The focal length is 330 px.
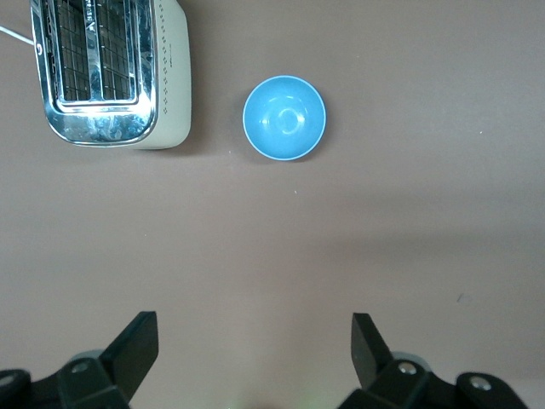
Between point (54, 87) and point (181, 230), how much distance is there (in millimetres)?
303

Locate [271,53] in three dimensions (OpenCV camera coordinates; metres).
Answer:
(-0.007, -0.269, 0.571)

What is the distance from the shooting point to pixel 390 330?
2.095 ft

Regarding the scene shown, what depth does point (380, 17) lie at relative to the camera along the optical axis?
0.553 m

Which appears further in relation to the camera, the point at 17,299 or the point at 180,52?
the point at 17,299

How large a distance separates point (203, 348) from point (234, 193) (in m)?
0.320

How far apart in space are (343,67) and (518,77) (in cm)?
29.8

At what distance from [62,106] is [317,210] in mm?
421

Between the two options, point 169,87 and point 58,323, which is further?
point 58,323

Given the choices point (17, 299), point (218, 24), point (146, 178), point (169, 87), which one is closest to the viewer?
point (169, 87)

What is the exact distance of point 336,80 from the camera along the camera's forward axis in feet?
1.881

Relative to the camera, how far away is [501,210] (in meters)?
0.595

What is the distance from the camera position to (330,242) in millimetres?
616

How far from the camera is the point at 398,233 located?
1.997ft

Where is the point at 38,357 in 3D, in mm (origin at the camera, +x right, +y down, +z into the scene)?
(-487, 307, 674)

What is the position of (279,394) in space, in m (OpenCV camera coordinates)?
(0.009, 0.381, 0.668)

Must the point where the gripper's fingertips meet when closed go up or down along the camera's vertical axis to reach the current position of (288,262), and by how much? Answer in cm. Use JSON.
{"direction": "down", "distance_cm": 4.1}

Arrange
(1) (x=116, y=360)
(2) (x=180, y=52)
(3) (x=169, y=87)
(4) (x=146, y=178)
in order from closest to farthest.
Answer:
(1) (x=116, y=360), (3) (x=169, y=87), (2) (x=180, y=52), (4) (x=146, y=178)

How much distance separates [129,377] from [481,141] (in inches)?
25.36

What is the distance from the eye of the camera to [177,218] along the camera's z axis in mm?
620

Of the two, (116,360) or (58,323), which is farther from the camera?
(58,323)

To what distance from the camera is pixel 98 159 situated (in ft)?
1.992

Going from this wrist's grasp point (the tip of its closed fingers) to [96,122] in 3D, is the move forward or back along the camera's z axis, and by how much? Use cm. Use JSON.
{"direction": "forward", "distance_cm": 26.1}

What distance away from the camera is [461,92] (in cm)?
56.7

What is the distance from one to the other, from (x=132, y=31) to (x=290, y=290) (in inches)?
19.22

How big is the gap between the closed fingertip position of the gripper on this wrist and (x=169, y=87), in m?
0.399

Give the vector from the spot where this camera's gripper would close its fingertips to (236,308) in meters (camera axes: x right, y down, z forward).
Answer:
(-0.065, 0.132, 0.478)
